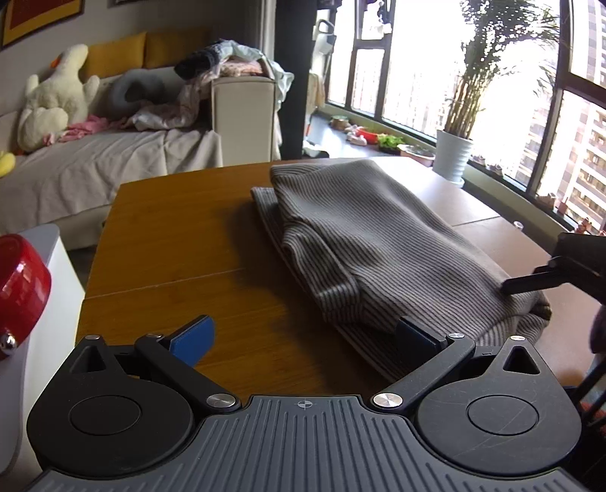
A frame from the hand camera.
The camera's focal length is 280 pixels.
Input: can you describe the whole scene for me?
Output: it's a bright living room with a wooden table in the middle and a folded grey striped fabric on top. behind it there's a sofa with a plush toy, cushions and a pile of clothes, and on the right big windows with a tall potted plant look out on high-rise buildings. the dark gripper is at the bottom of the view, and part of a shiny red object shows on the left.
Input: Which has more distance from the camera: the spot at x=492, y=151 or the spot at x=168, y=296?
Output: spot at x=492, y=151
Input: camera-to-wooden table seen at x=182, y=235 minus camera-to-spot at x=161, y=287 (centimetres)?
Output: 6.3
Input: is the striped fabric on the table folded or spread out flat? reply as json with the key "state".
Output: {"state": "folded"}
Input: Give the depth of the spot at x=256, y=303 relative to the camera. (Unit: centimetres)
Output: 21.5
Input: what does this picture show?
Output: a robot gripper facing a wooden table in a living room, with a grey striped piece of fabric lying on it.
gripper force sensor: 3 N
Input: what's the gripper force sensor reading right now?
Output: 3 N
